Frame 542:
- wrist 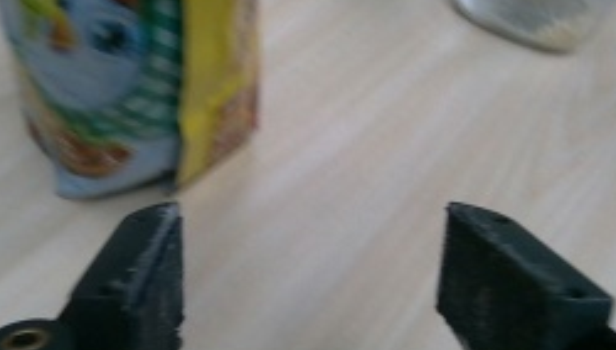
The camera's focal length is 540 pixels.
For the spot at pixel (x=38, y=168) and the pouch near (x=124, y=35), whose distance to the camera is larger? The spot at pixel (x=38, y=168)
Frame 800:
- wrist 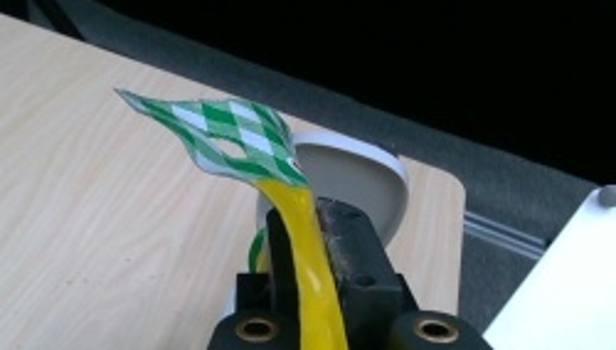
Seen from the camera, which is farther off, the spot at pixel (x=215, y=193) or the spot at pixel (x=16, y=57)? The spot at pixel (x=16, y=57)
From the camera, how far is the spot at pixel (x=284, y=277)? 8.9 centimetres
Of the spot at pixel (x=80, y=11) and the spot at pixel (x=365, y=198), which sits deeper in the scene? The spot at pixel (x=80, y=11)
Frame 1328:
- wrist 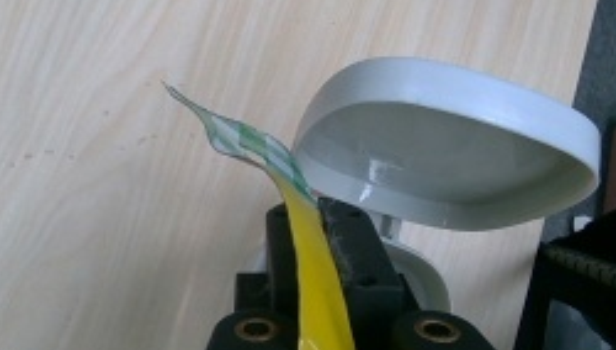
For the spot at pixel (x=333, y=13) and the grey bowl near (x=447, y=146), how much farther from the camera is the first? 17.4 centimetres
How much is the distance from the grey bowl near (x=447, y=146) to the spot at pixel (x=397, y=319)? 8.6 centimetres
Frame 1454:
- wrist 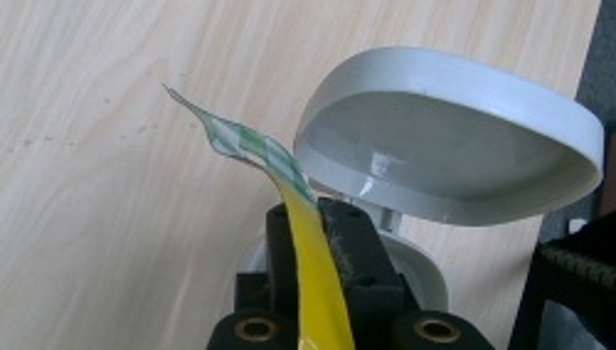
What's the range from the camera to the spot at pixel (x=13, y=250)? 25.2 centimetres
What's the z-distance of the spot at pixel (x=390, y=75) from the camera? 12.1 centimetres
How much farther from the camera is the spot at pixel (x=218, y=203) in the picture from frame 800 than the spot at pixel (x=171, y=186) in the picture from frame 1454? 18.3 centimetres
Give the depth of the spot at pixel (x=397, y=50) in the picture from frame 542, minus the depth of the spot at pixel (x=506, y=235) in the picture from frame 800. -125.3 centimetres
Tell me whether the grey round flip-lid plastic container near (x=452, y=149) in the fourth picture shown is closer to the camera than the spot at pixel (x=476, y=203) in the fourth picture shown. Yes
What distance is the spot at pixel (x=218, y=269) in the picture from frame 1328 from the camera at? 27.5 centimetres
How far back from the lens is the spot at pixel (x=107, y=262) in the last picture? 26.1 centimetres
